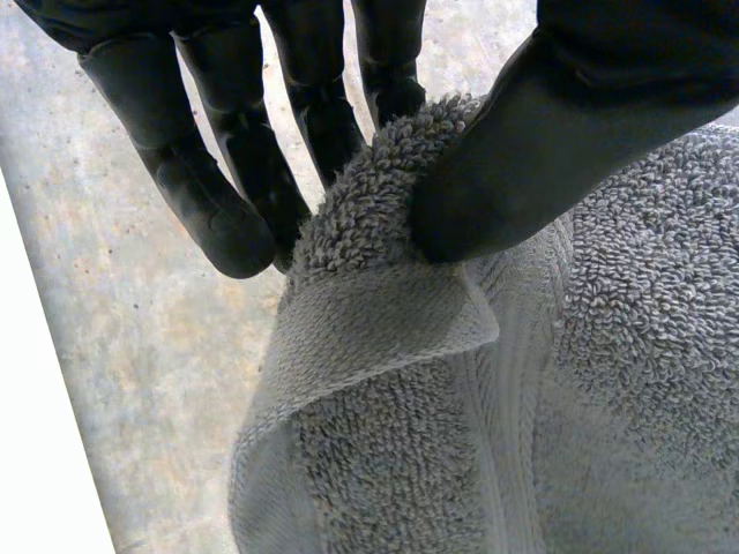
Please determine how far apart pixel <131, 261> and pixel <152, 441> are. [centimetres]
27.3 cm
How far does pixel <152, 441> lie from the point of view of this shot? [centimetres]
66.9 cm
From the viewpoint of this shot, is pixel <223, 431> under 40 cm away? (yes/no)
No
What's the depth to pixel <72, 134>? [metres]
0.691 m
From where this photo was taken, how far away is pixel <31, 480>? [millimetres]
550 mm
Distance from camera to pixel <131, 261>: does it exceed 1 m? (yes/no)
No
